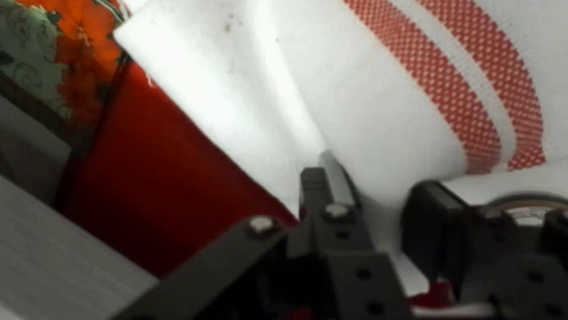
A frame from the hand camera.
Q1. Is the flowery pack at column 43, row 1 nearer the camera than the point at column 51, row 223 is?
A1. nope

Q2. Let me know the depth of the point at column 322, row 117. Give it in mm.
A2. 162 millimetres

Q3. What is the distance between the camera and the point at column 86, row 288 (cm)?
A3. 18.4 centimetres

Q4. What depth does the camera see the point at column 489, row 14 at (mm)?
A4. 162 millimetres

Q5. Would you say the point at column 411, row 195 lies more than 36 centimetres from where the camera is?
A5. nope

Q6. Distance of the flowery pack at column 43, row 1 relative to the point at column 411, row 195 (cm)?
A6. 25.1 centimetres

